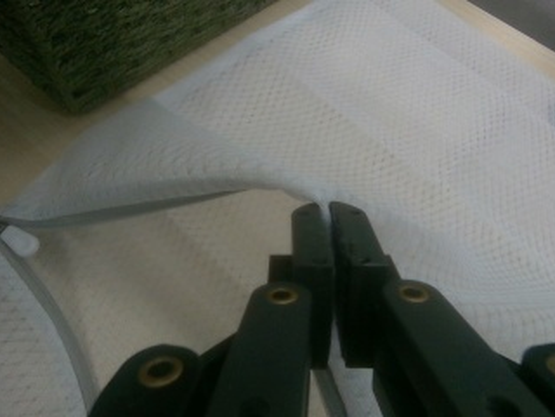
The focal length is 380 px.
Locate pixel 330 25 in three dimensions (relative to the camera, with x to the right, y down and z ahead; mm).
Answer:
(49, -168, 342)

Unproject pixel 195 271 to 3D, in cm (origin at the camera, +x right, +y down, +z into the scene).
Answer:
(-4.8, 3.7, 22.5)

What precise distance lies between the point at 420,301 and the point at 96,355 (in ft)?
0.62

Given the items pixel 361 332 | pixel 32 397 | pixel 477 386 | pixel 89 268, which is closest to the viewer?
pixel 477 386

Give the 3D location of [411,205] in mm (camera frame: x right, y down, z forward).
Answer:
(94, -2, 260)

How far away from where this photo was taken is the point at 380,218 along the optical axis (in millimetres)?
251

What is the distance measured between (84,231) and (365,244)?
0.20m

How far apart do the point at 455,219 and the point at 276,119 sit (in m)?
0.15

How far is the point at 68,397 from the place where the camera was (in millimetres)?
185

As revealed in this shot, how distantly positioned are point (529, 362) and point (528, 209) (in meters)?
0.26

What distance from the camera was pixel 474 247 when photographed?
25.0 cm

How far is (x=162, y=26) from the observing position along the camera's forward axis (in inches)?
10.62

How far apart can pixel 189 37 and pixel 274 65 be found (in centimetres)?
7.0

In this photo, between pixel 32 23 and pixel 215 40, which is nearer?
pixel 32 23

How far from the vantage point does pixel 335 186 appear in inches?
10.27

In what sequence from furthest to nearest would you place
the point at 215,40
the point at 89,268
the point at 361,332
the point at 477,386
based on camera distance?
the point at 215,40 > the point at 89,268 > the point at 361,332 > the point at 477,386

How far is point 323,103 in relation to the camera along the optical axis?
0.30 metres

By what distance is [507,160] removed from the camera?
0.29 m

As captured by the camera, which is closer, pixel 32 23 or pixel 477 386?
pixel 477 386

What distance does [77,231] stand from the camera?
0.747ft

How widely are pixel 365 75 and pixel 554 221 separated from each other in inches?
7.23

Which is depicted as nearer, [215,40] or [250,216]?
[250,216]

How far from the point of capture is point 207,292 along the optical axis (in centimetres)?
22.0
